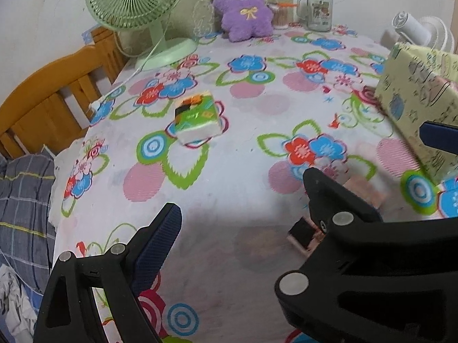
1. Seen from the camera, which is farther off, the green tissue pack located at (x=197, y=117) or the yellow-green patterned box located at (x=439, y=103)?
the green tissue pack
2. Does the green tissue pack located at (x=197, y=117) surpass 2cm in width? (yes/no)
yes
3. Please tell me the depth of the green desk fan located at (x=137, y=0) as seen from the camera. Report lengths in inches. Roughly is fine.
11in
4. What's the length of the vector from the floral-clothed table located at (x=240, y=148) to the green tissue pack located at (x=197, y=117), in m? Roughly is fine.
0.06m
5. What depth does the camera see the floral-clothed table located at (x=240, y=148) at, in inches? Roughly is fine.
9in
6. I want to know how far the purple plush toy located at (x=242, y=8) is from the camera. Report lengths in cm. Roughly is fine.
44cm
